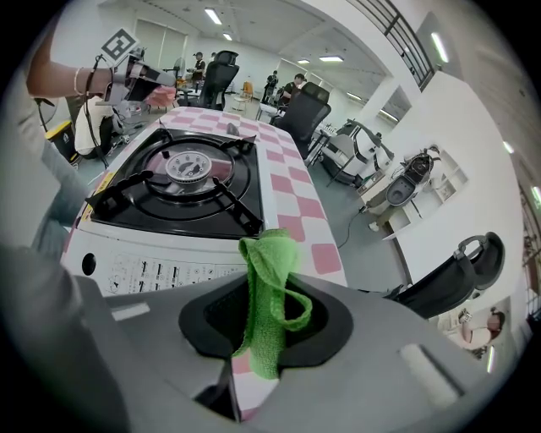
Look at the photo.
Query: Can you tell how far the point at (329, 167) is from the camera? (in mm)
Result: 2181
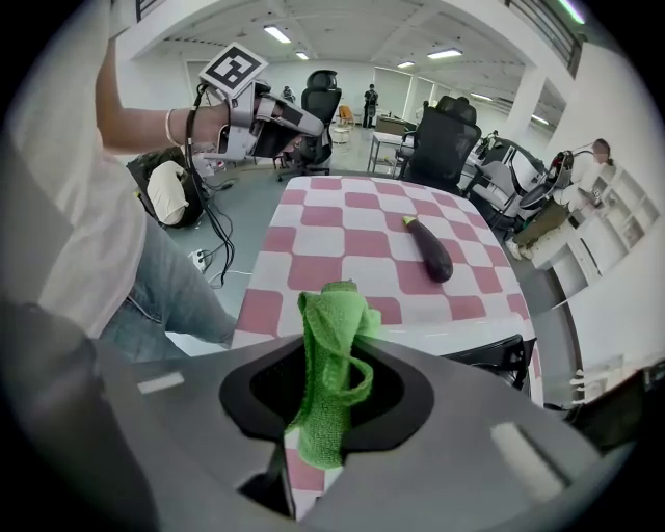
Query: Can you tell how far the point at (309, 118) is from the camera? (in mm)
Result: 181
